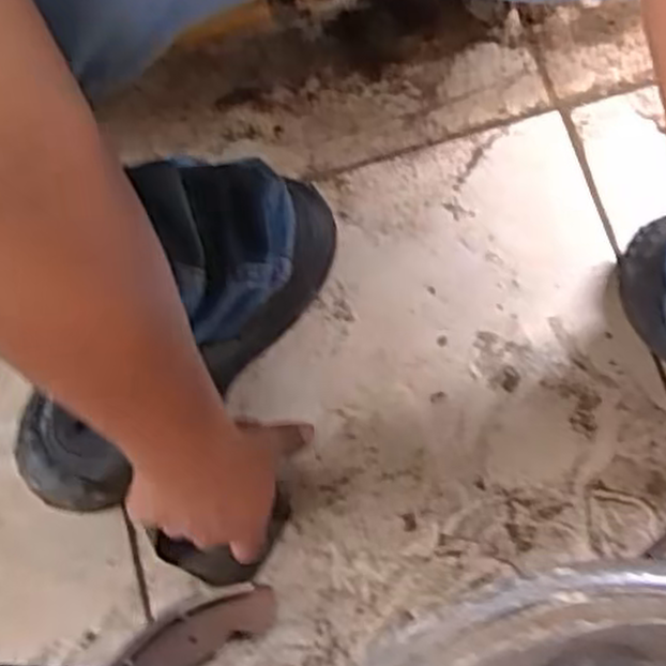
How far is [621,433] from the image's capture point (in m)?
0.581

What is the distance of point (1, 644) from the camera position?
596 mm

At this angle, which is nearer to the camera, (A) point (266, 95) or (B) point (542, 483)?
(B) point (542, 483)

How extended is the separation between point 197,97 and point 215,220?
232mm

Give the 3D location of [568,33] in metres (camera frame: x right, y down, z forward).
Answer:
(0.197, -0.247, 0.680)

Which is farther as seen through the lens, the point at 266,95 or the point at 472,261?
the point at 266,95

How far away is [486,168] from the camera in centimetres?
65.4

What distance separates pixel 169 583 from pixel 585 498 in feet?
0.983

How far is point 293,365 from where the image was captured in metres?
0.629

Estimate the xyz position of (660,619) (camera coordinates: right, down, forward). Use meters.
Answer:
(0.107, 0.093, 0.256)

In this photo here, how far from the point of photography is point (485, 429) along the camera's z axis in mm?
596

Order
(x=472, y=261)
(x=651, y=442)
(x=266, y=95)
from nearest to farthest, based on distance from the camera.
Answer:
(x=651, y=442), (x=472, y=261), (x=266, y=95)

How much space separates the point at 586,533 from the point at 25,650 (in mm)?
397

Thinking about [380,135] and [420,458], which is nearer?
[420,458]

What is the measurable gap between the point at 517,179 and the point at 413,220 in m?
0.089

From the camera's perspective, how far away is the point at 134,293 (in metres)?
0.343

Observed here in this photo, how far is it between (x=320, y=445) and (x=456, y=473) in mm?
101

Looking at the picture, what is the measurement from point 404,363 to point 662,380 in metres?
0.191

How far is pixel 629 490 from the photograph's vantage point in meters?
0.569

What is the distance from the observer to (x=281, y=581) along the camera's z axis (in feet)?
1.922

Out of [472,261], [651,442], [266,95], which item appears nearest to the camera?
[651,442]

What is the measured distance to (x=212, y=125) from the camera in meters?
0.696

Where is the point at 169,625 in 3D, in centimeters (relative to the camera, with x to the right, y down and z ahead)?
(-10.6, 19.5, 56.1)
